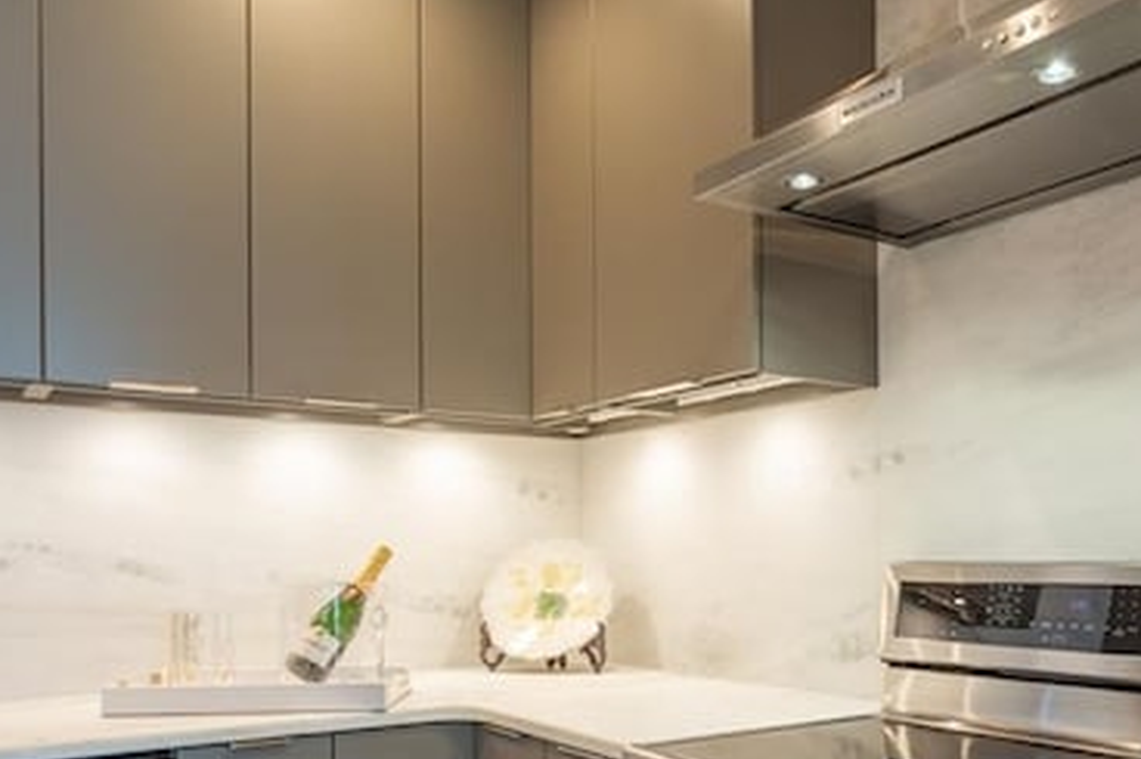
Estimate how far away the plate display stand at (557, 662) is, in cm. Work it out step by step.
Opposite edges: (478, 646), (607, 649)
Actual size ~ 31.4 cm
Apparent size = sqrt((607 - 478)**2 + (649 - 646)**2) = 129 px
Focal length ~ 1040 px
Depth = focal length * actual size / apparent size = 1040 * 31.4 / 129 = 253.1 cm
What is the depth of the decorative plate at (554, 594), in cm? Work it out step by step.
Opposite edges: (477, 604), (614, 604)
Actual size ~ 33.9 cm
Apparent size = 614 - 477 = 137 px
Depth = focal length * actual size / apparent size = 1040 * 33.9 / 137 = 257.3 cm
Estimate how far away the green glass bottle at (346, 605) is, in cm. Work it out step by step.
Opposite edges: (383, 544), (300, 680)
Actual size ~ 32.1 cm
Apparent size = sqrt((383 - 300)**2 + (680 - 544)**2) = 159 px
Depth = focal length * actual size / apparent size = 1040 * 32.1 / 159 = 210.0 cm
